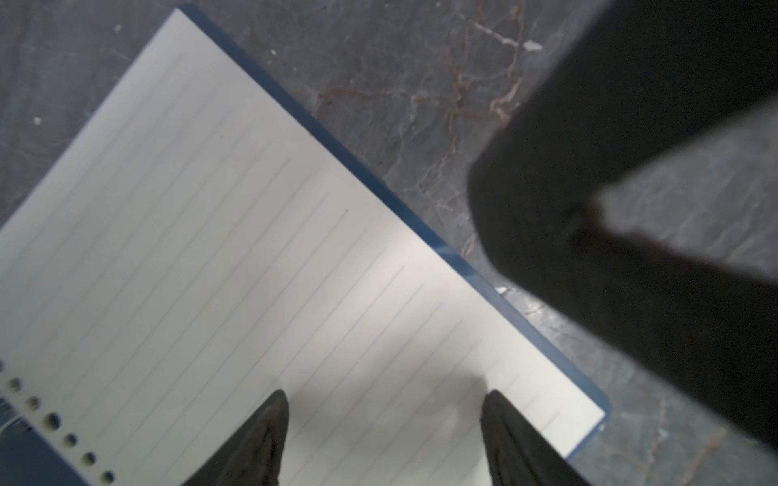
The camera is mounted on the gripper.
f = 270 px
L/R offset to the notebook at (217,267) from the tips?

Approximately 2.5 in to the left.

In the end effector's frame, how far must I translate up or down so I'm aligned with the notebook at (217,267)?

It's 1.4 in up in the gripper's frame.

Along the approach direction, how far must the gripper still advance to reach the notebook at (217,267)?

Still 1.0 in.

